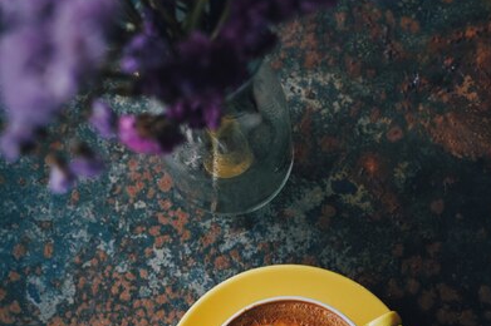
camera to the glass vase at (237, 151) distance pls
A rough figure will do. Approx. 0.54 metres
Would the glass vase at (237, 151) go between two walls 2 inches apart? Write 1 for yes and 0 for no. 0
